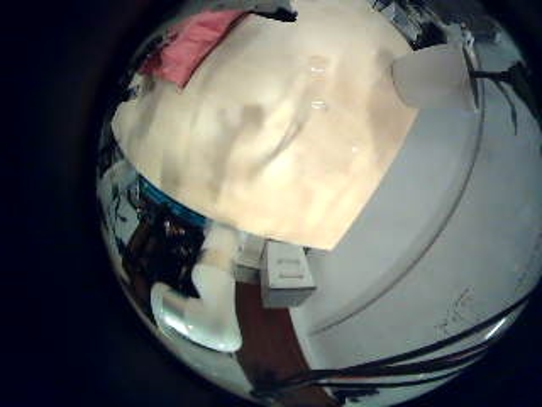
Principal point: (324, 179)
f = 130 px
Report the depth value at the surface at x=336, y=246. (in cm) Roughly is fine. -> Approx. 101 cm
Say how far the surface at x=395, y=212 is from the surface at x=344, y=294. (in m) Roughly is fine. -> Approx. 0.70 m
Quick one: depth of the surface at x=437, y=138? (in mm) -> Approx. 620 mm
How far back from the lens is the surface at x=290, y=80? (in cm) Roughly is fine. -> Approx. 21 cm
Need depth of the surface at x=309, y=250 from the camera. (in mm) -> Approx. 1298 mm
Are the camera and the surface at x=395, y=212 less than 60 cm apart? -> No
